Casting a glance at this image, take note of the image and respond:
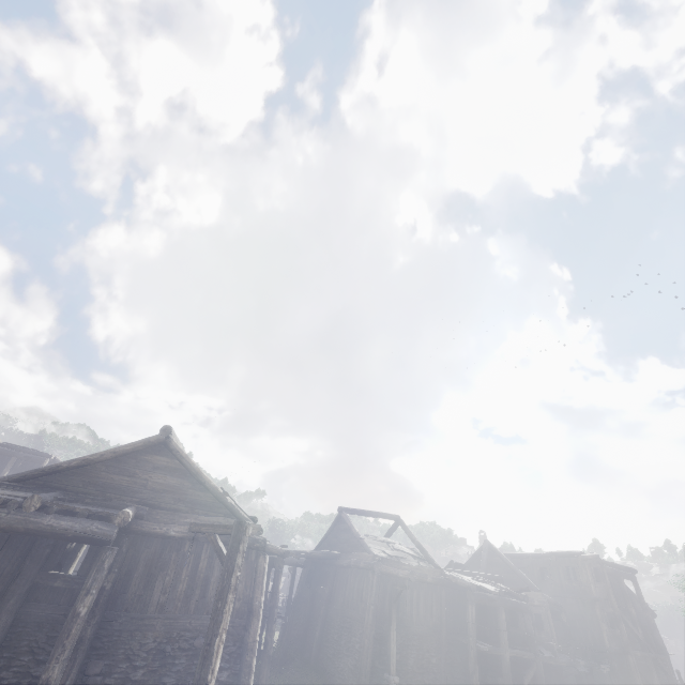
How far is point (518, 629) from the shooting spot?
22094mm

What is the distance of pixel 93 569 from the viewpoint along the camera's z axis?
9.16m

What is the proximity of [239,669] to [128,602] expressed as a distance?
409cm

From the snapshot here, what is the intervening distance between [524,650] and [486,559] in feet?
24.6

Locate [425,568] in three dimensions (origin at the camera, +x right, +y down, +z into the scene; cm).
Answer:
(509, 1389, 2102)

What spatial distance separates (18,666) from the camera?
9.12 meters

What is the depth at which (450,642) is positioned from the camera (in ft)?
64.3

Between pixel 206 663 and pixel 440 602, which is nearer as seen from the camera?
pixel 206 663

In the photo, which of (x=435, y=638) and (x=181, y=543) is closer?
(x=181, y=543)

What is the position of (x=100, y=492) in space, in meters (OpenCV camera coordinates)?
(-8.41, 5.21, 11.88)

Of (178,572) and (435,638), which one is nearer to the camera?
(178,572)

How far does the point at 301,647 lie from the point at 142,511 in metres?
17.2

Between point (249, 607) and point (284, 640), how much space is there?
11576 millimetres

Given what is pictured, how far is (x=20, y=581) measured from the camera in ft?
31.9

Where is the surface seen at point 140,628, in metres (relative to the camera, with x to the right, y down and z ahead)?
(-6.14, 8.72, 10.43)

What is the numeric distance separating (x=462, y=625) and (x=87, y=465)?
22.1m

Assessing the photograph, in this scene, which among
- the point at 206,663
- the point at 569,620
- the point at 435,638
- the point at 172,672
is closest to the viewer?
the point at 206,663

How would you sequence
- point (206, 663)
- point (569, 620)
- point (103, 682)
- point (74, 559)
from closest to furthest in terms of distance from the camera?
point (206, 663), point (103, 682), point (74, 559), point (569, 620)

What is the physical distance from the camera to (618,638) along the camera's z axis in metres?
24.7

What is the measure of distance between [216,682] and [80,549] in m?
8.04

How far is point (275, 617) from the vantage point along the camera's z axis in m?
16.1

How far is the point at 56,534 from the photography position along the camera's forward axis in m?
9.23

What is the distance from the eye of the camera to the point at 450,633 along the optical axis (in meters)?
19.6
